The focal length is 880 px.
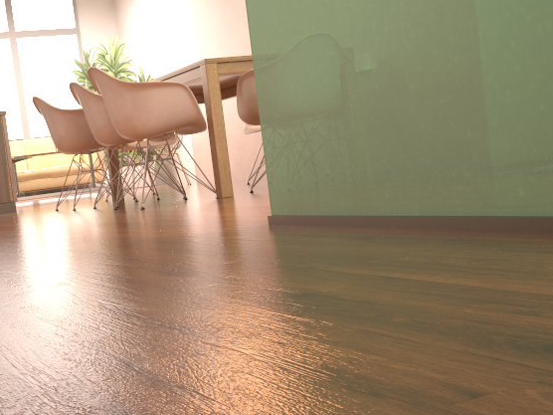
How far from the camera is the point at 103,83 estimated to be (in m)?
5.08

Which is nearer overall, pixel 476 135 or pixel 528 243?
pixel 528 243

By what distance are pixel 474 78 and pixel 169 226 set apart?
160cm

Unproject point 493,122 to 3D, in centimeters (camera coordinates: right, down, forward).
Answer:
(44, -17, 184)

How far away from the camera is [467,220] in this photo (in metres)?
1.93

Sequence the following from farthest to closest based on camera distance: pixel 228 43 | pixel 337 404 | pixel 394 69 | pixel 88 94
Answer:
pixel 228 43
pixel 88 94
pixel 394 69
pixel 337 404

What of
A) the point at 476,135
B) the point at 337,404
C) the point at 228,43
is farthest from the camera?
the point at 228,43

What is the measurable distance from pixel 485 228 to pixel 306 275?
1.76 ft

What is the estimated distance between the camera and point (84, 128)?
6.25 meters

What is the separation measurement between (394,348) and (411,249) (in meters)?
0.81

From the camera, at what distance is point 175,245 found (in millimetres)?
2398

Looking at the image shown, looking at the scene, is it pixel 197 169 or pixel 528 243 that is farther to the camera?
pixel 197 169

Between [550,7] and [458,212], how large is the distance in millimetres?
492

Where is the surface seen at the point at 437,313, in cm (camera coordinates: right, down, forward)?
(19, 13, 106)

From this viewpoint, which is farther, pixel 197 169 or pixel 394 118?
pixel 197 169

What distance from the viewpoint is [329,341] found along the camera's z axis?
973 millimetres

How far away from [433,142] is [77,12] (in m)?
11.9

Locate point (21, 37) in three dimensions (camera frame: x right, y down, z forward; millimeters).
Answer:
(-3747, -2504, 12676)

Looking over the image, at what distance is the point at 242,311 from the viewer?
1.23m

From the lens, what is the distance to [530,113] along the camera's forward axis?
175cm

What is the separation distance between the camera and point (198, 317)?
1214 mm

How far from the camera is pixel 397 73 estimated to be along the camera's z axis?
209 centimetres

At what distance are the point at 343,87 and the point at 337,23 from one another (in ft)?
0.53
